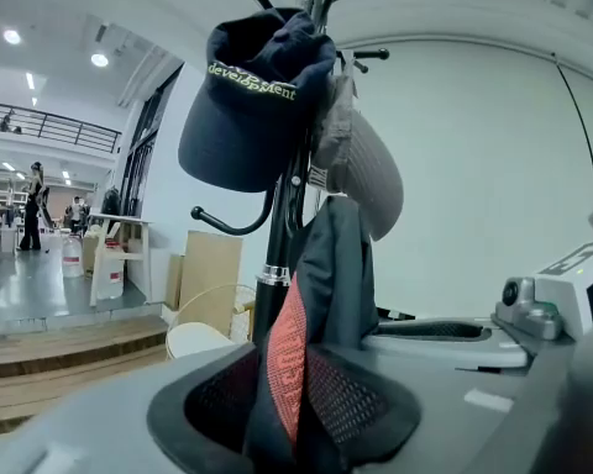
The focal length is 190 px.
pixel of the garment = (330, 268)
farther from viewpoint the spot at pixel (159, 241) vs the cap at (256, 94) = the spot at pixel (159, 241)
